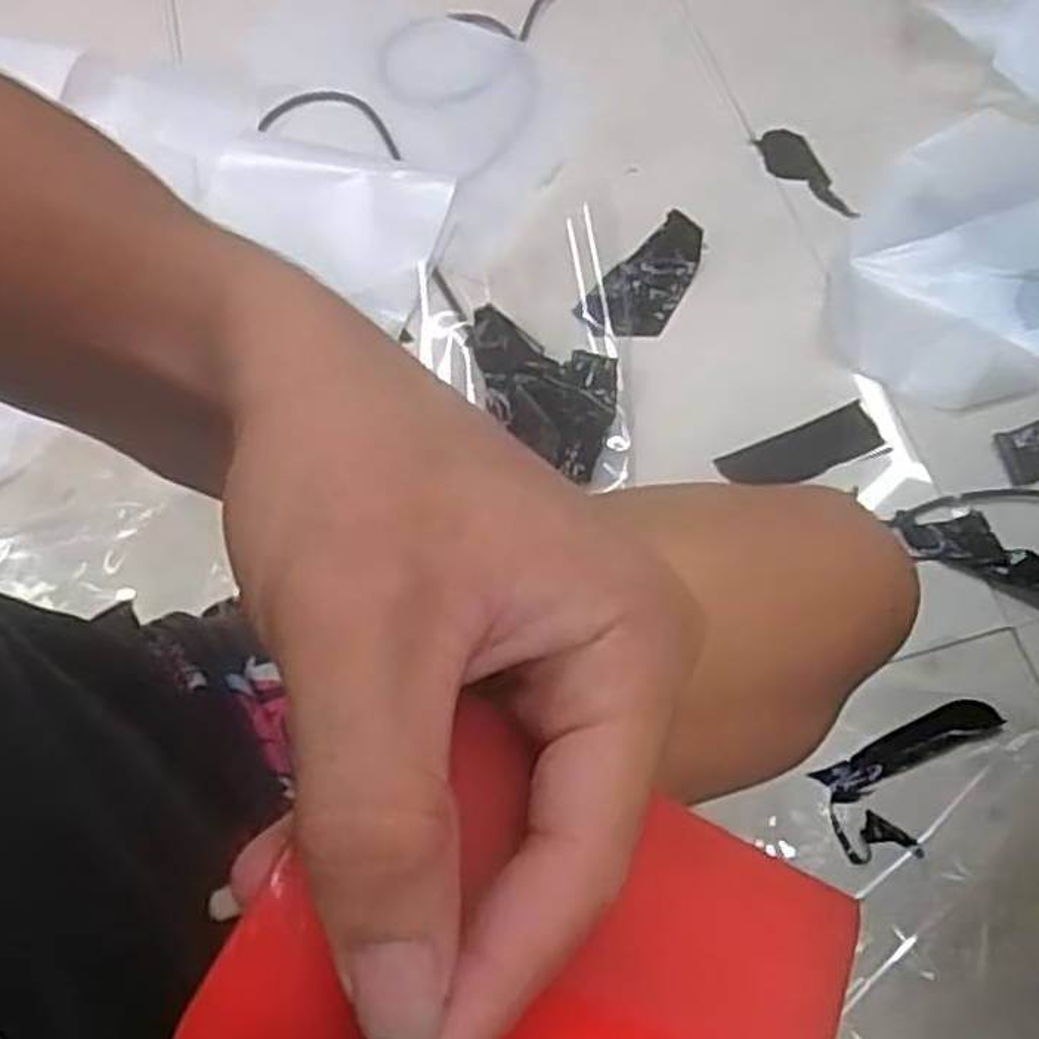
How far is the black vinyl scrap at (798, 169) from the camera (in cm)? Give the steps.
Endpoints: (785, 128), (844, 218)
Real span ~ 11.8 cm
Span in the image = sqrt((844 - 785)**2 + (218 - 128)**2) = 108 px
Focal length ~ 1000 px
Distance = focal length * real span / span in the image = 1000 * 11.8 / 108 = 109.3 cm
